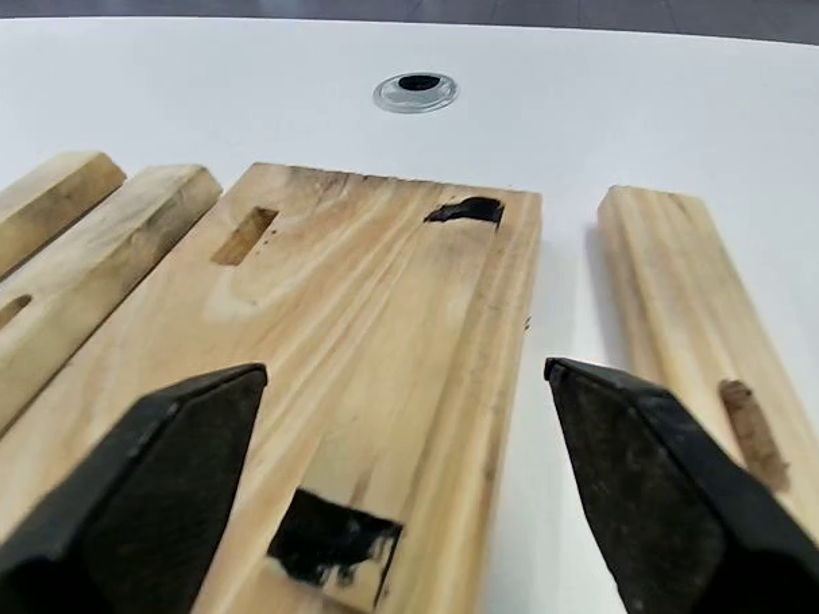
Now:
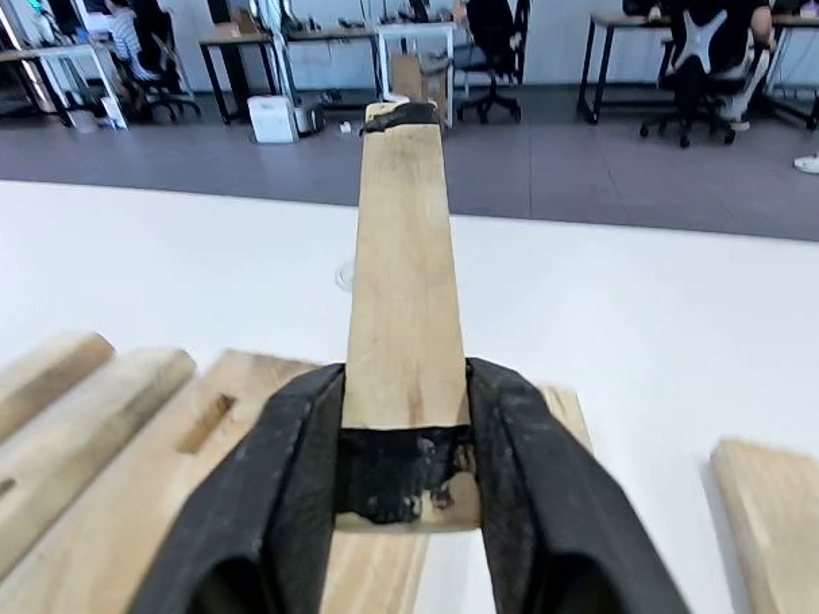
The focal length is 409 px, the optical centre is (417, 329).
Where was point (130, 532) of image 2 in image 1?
[172, 340]
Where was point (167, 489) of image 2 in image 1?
[209, 298]
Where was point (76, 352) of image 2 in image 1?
[82, 171]
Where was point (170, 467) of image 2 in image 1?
[209, 278]
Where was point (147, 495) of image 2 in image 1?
[187, 305]
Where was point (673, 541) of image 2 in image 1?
[798, 368]
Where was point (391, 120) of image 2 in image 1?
moved
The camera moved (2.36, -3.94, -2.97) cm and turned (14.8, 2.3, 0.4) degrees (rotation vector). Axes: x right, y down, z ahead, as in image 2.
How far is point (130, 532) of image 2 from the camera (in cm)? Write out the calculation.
In image 1: (172, 340)
Lens distortion: small
Corrected for the turn = (172, 340) rotated by (-14.8, -2.3, -0.4) degrees = (138, 453)
Parallax in y = 453 - 532 = -79 px
Pixels from centre = 453 - 329 = 124 px
Depth = (focal length * move down - pixels from centre * move ahead) / parallax = (409 * (-3.94) - 124 * (-2.97)) / (-79) = (-1611.46 - (-368.28)) / (-79) = -1243.18 / (-79) = 15.7 cm
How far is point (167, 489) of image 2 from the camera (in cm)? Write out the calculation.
In image 1: (209, 298)
Lens distortion: small
Corrected for the turn = (209, 298) rotated by (-14.8, -2.3, -0.4) degrees = (185, 407)
Parallax in y = 407 - 489 = -82 px
Pixels from centre = 407 - 329 = 78 px
Depth = (focal length * move down - pixels from centre * move ahead) / parallax = (409 * (-3.94) - 78 * (-2.97)) / (-82) = (-1611.46 - (-231.66)) / (-82) = -1379.8 / (-82) = 16.8 cm
